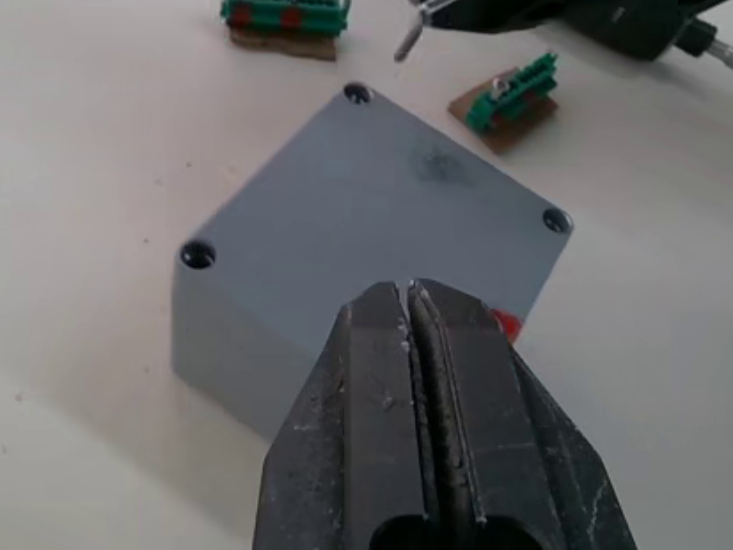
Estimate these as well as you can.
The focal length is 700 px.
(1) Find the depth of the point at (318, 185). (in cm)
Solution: 16.2 centimeters
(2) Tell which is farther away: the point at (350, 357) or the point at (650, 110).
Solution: the point at (650, 110)
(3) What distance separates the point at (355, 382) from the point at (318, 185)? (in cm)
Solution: 10.0 centimeters
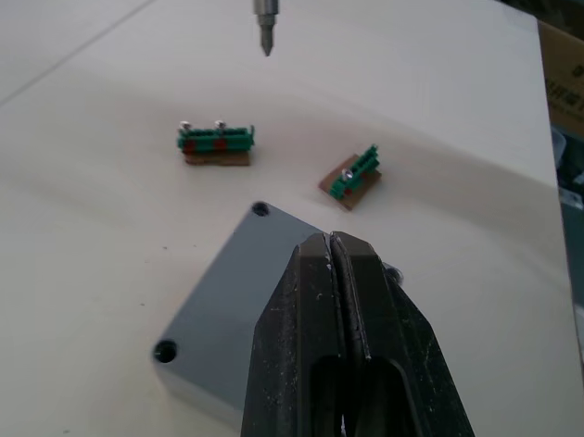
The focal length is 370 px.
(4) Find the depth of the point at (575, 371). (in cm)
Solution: 20.4 centimeters
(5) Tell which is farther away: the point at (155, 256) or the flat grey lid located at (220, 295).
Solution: the point at (155, 256)
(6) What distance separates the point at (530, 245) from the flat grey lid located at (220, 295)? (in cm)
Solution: 22.9 centimeters
